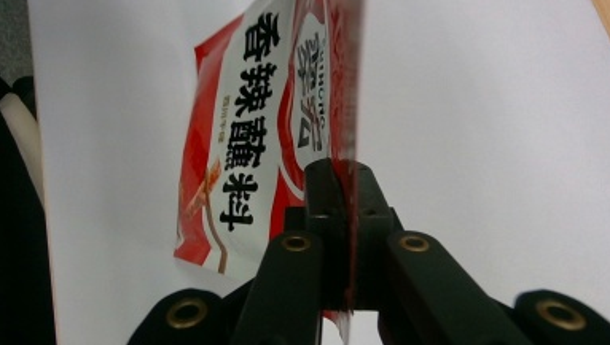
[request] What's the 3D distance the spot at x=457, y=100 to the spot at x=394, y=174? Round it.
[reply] That's roughly 9 cm.
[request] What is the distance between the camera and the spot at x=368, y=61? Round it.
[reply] Maybe 29 cm.
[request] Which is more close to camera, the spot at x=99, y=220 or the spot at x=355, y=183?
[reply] The spot at x=355, y=183 sits closer.
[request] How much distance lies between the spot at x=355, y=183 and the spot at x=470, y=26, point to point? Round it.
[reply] About 30 cm apart.
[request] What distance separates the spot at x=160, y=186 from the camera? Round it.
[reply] It's about 25 cm away.
